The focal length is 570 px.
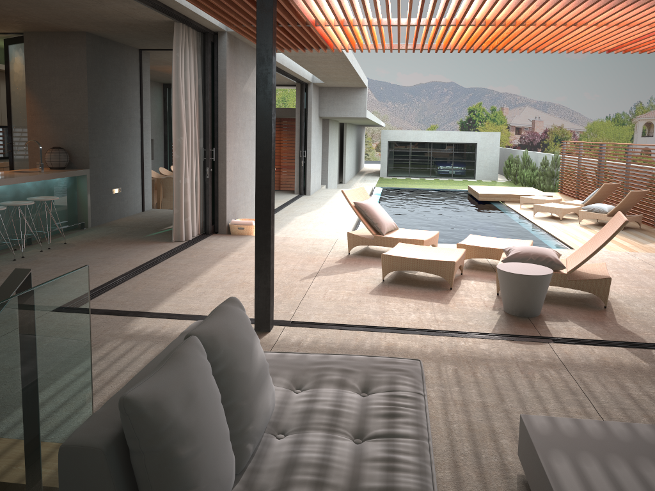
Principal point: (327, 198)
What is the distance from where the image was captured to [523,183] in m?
28.1

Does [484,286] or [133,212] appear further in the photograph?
[133,212]

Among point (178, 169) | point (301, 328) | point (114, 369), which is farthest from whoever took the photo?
point (178, 169)

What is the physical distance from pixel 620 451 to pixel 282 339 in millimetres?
2420

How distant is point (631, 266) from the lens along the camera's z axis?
273 inches

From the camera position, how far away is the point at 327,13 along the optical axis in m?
6.11

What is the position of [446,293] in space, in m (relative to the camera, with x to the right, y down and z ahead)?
(1.18, 0.94, 5.58)

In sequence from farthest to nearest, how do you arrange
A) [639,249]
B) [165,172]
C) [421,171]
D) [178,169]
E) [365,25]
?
[421,171]
[165,172]
[639,249]
[178,169]
[365,25]

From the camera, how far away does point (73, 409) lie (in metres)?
2.20

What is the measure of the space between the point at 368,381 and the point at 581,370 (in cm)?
191

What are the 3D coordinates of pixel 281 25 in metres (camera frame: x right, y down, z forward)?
(-0.55, -2.07, 6.80)

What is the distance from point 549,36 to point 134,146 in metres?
7.00

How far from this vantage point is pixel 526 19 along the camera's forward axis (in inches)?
234

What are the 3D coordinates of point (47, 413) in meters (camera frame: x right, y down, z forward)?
(-1.01, 0.78, 2.03)

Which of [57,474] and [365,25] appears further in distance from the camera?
[365,25]

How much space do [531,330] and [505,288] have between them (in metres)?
0.48

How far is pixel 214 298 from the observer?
5226 millimetres

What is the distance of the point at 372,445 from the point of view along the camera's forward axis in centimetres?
207

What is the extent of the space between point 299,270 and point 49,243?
3500 mm

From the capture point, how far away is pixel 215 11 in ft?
19.3

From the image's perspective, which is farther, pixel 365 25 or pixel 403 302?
pixel 365 25

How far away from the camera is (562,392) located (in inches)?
134

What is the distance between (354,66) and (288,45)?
4.43 metres
